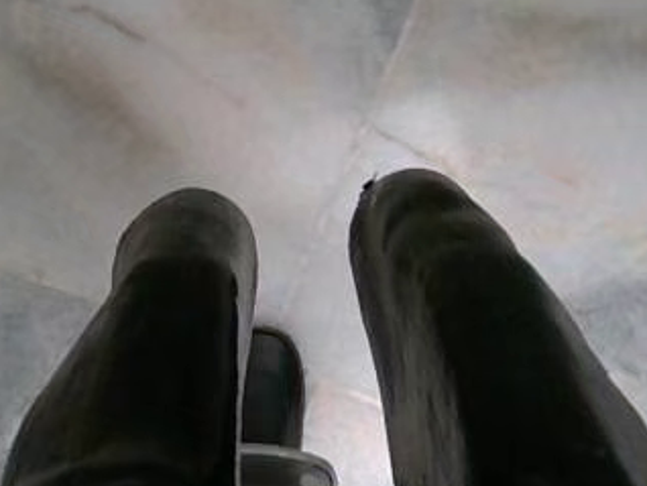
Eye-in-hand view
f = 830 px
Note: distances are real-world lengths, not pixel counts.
distance between the spot at (641, 263) and the spot at (517, 64) ... 0.179 m
the spot at (273, 360) z-depth ... 0.622 m
the spot at (373, 68) camera depth ... 0.632 m
distance camera to the spot at (578, 133) ... 0.642 m
